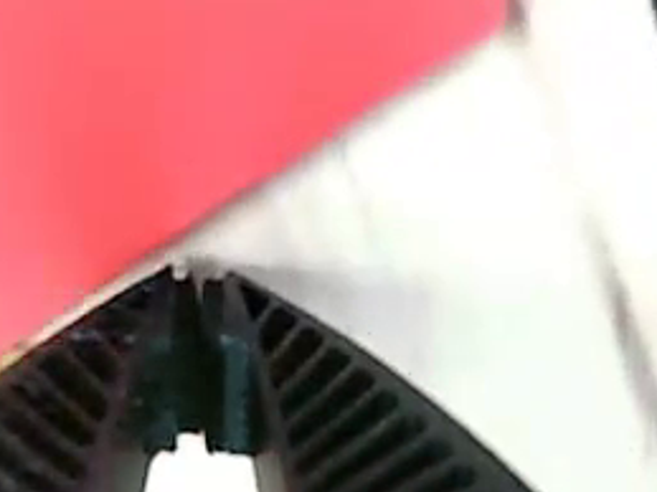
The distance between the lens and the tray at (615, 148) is 11.2 centimetres.
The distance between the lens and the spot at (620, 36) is 10.5 centimetres.
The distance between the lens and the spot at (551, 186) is 12.0 centimetres.
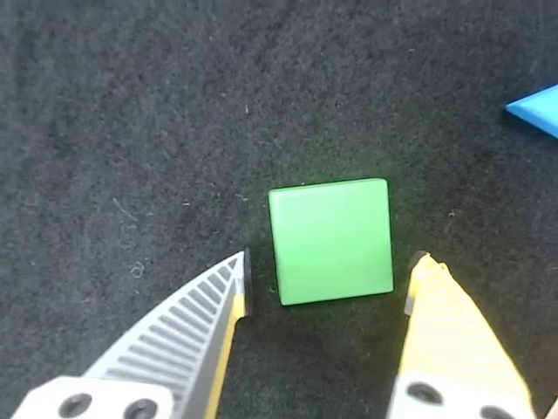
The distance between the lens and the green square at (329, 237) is 12.6 centimetres.
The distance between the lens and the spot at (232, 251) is 13.5 centimetres.
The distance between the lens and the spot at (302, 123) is 13.2 centimetres.
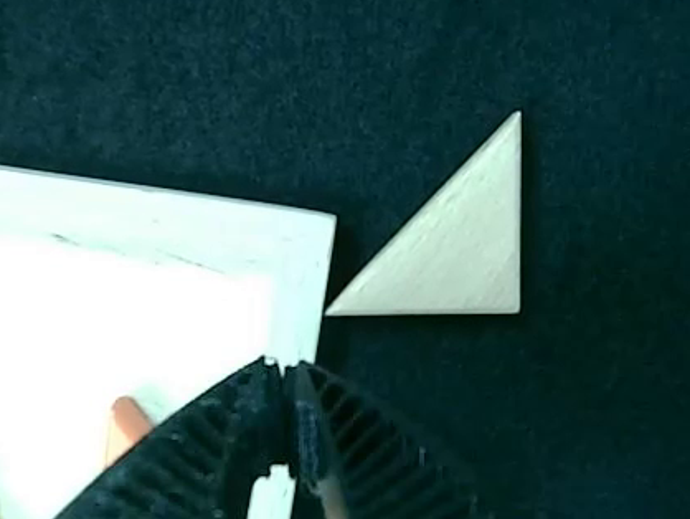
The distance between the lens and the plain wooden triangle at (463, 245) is 13.7 centimetres.
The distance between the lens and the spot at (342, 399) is 11.8 centimetres.
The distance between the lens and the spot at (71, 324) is 14.6 centimetres.
